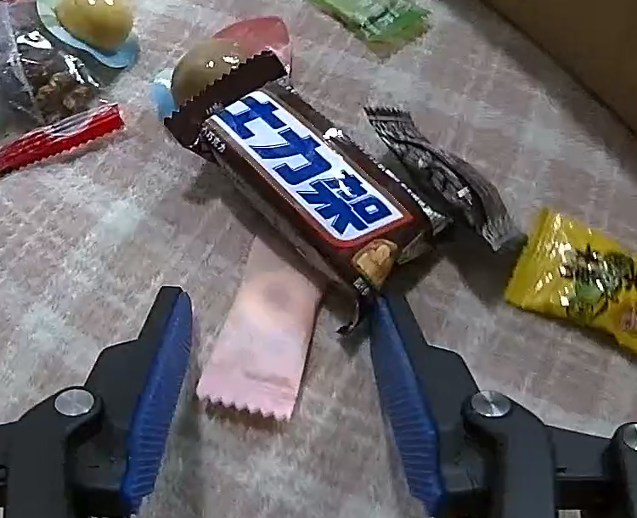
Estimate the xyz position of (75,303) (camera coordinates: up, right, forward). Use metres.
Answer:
(-0.014, -0.065, 0.131)

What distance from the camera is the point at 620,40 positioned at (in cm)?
12.3

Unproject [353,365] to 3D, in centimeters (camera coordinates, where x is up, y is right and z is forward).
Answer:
(-2.6, 0.9, 12.5)

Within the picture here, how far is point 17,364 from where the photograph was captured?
0.12 meters

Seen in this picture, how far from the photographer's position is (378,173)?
0.12 metres

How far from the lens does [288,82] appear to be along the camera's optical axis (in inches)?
6.02

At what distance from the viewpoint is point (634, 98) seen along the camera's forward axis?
13.4 centimetres

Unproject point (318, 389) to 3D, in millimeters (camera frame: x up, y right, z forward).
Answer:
(-31, 0, 123)

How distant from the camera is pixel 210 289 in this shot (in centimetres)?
13.4

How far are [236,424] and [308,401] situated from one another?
0.059ft

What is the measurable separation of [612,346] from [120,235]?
0.14m

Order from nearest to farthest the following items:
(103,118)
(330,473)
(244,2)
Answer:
(330,473) → (103,118) → (244,2)

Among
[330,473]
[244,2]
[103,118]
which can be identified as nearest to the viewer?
[330,473]

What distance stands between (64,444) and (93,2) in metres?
0.14

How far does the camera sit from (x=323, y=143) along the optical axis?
0.412 feet

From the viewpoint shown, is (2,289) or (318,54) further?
(318,54)

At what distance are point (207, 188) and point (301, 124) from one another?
3.5cm

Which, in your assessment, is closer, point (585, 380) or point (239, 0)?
point (585, 380)

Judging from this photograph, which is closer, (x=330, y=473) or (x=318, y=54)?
(x=330, y=473)

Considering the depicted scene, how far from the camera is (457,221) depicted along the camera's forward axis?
124 millimetres

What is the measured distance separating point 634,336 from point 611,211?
0.04 meters

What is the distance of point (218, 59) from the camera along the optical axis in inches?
5.62
